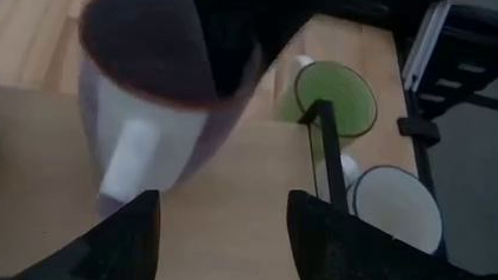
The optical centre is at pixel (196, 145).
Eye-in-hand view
Where in 3D space is the white handle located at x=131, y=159, relative to the camera? Use the camera axes x right, y up, z backward and give the answer in centimeters. (-2.6, -0.6, -15.3)
Please report the offset of the lavender mug from the fingertips as a signed x, y, z triple in centimeters along the camera axes x right, y up, z backward. (-2.4, 2.8, -4.0)
